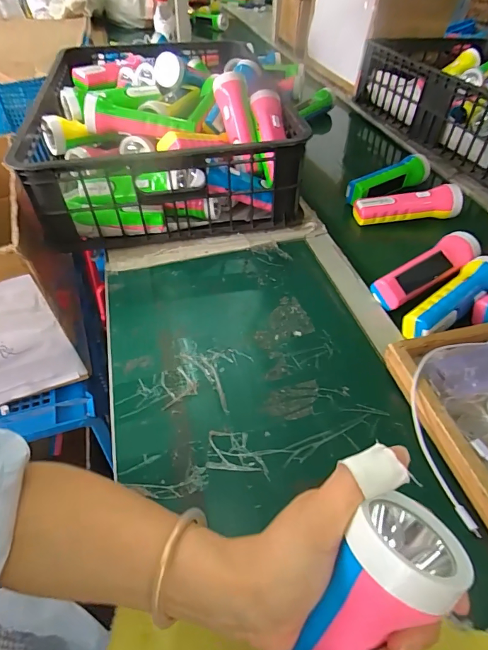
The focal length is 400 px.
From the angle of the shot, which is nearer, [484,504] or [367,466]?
[367,466]

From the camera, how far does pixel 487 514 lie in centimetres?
31.8

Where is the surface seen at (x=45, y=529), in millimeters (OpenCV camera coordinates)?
(-121, 125, 241)

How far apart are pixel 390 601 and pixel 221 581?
79mm

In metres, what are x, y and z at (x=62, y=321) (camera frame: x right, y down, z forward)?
(-0.256, -0.004, 0.559)

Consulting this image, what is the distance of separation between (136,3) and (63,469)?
1746mm

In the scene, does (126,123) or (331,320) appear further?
(126,123)

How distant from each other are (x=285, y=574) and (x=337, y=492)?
1.70 inches

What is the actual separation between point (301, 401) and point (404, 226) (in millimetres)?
402

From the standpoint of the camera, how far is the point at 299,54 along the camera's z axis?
131.8 cm

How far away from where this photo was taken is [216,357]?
452 mm

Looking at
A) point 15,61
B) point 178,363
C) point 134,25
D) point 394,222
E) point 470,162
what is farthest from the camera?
point 134,25

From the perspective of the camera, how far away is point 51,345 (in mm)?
572

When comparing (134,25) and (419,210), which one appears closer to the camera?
(419,210)

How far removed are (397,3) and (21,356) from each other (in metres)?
1.060

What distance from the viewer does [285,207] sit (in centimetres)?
59.7

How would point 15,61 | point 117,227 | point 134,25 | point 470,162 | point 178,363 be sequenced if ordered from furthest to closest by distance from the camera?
point 134,25 > point 15,61 > point 470,162 > point 117,227 > point 178,363

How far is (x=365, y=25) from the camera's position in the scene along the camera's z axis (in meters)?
0.957

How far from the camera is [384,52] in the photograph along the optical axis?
86.8 cm

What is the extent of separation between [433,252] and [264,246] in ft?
0.759

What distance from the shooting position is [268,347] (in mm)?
459

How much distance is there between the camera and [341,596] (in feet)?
0.575

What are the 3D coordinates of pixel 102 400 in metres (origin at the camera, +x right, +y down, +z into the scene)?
(-0.286, 0.153, 0.802)
